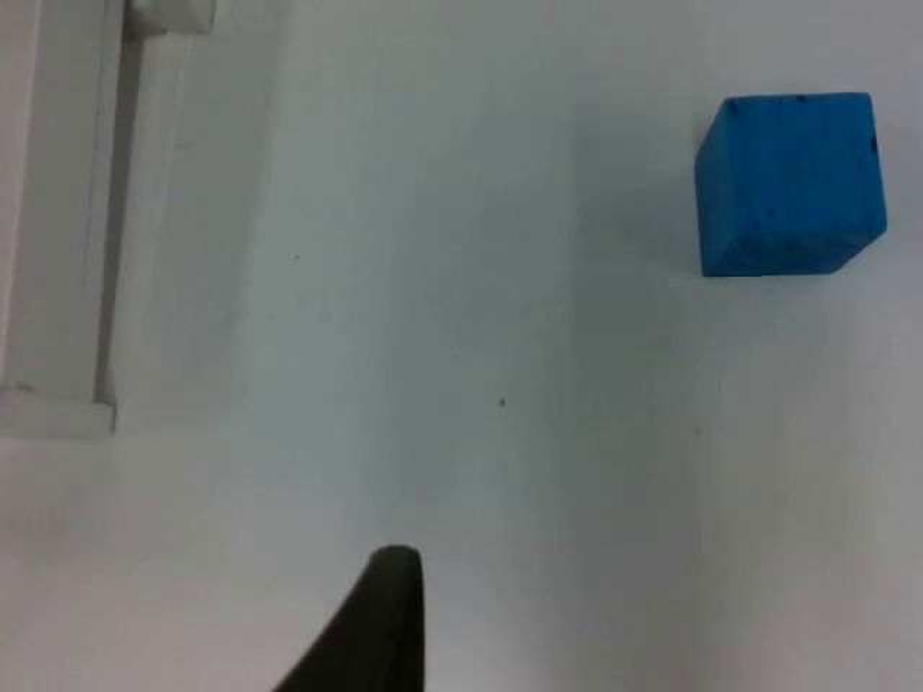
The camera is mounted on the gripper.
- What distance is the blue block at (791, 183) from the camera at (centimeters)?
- 29.2 centimeters
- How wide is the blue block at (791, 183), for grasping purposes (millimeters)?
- 68 millimeters
